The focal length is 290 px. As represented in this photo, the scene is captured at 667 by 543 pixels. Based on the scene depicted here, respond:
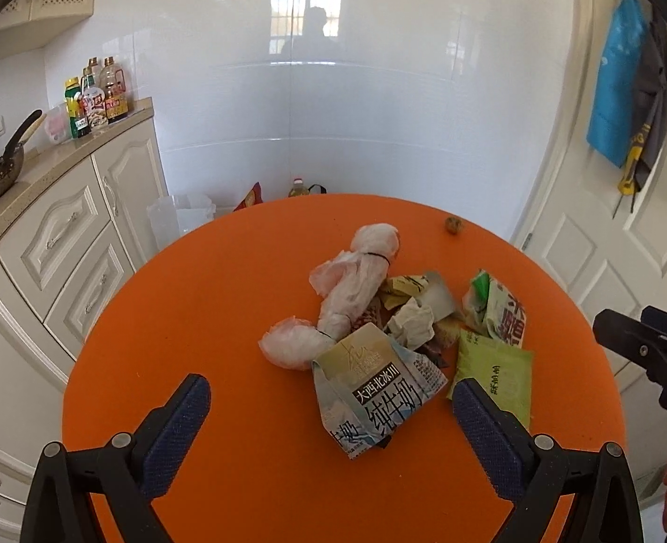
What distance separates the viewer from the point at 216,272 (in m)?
0.329

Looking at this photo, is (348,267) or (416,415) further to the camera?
(348,267)

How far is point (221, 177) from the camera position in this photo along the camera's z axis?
3.441 ft

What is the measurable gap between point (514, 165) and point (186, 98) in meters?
1.379

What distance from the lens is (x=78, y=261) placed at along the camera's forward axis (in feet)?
1.549

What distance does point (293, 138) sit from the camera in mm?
988

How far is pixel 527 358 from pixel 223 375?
1.005 feet

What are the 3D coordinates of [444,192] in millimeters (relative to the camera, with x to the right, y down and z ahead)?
(487, -352, 1212)

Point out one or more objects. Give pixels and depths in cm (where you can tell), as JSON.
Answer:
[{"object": "round orange worktop", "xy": [235, 507], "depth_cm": 16.3}, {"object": "flattened milk carton", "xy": [371, 394]}, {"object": "crumpled tissue", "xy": [416, 321], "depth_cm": 25.6}]

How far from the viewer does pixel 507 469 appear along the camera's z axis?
58 millimetres

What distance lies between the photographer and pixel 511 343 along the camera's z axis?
0.266 meters

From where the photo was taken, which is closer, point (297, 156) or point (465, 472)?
point (465, 472)

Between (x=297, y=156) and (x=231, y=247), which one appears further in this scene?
(x=297, y=156)

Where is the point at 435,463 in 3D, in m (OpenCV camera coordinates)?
(0.085, 0.157, 0.196)

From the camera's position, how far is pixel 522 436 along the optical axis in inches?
2.46

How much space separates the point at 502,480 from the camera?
0.190 feet

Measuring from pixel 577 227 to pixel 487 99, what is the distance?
616 mm

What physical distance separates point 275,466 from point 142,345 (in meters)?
0.184
